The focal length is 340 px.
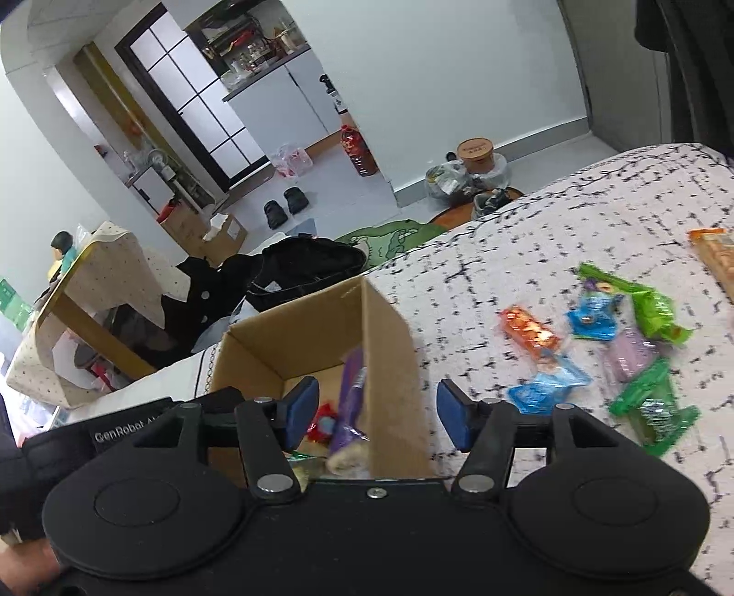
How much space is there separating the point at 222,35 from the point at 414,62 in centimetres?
202.2

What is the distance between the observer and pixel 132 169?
2120 mm

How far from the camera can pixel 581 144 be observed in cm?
110.7

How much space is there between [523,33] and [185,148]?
280.6 centimetres

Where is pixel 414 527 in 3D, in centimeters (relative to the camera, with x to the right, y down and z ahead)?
(0.6, 3.6, 4.6)

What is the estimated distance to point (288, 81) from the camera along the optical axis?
1.908 meters

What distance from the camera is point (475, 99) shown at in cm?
108.2

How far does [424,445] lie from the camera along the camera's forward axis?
0.744 feet

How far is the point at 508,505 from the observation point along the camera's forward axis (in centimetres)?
5.0

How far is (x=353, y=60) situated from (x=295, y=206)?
3.049 ft

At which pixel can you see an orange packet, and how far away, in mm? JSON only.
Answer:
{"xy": [529, 330], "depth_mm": 247}

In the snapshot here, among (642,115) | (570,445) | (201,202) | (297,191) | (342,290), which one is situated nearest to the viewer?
(570,445)

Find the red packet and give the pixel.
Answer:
(323, 424)

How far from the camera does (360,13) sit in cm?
84.1

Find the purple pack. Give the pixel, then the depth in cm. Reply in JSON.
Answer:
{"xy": [351, 404], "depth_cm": 25.2}

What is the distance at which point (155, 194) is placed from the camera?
2.202 m

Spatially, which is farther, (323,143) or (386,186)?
(323,143)

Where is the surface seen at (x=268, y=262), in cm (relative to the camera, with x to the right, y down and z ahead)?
(-35.2, -12.9, 107.5)

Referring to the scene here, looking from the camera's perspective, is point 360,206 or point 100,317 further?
point 360,206

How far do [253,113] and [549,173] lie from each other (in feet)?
6.474
